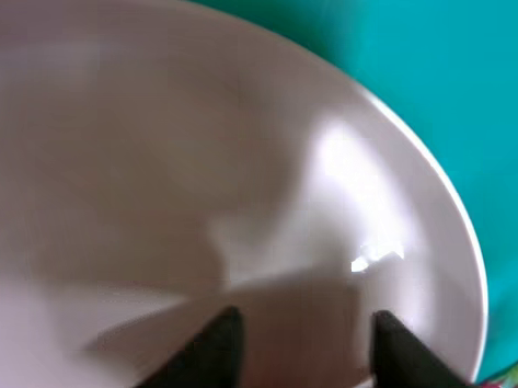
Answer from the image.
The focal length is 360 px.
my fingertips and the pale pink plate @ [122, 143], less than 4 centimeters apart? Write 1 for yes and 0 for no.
0

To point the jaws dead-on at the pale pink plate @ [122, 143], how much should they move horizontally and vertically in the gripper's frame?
left by 4.2 centimeters, up by 4.8 centimeters

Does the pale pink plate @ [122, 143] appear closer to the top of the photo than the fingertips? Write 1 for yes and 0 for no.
1

